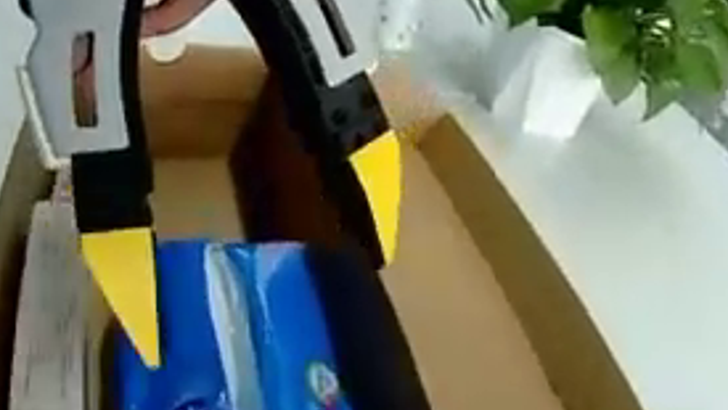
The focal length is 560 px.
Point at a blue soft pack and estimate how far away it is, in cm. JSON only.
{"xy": [244, 395], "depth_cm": 20.0}
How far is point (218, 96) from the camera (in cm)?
37.5
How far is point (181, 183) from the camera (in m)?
0.377
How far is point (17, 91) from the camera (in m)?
0.432
